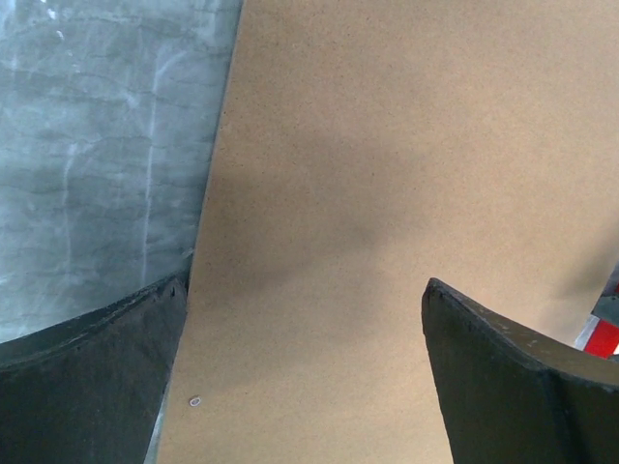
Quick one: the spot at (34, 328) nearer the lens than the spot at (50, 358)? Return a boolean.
False
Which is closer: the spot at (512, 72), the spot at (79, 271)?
spot at (79, 271)
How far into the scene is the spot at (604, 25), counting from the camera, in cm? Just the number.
19.4
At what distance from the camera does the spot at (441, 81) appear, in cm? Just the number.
16.6
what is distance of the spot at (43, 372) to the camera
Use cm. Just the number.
7.3
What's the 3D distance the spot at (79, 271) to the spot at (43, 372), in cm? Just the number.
6.9
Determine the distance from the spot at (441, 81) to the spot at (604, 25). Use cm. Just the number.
9.9
